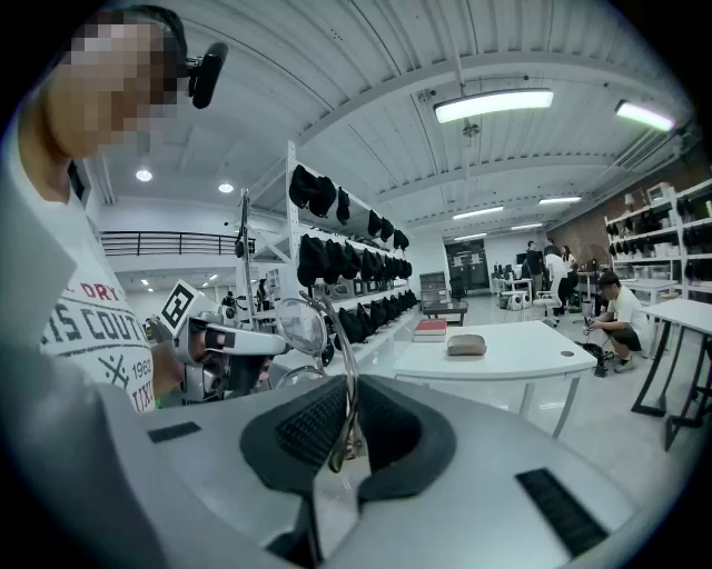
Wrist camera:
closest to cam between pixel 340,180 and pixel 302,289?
pixel 302,289

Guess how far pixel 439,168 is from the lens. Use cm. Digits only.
231

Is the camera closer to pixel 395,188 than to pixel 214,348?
Nope

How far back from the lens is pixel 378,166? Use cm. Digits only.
223

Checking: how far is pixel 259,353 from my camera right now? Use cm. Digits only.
19

